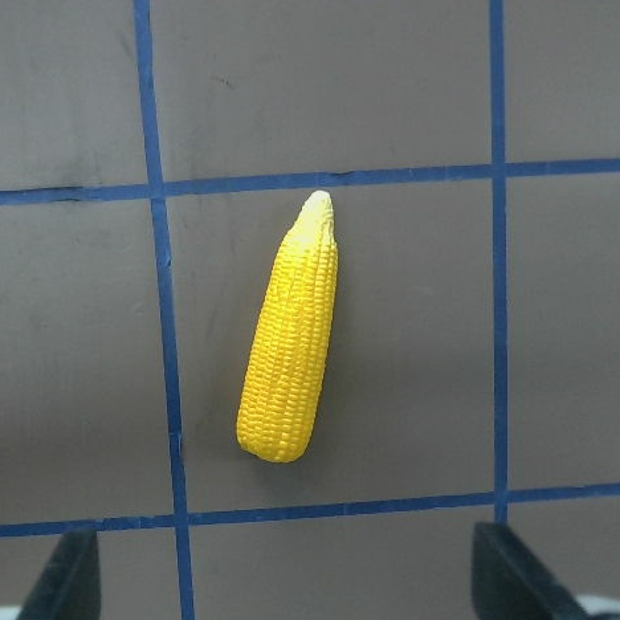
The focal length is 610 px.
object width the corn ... 1.8 inches.
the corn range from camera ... 15.5 inches.
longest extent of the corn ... 7.1 inches.
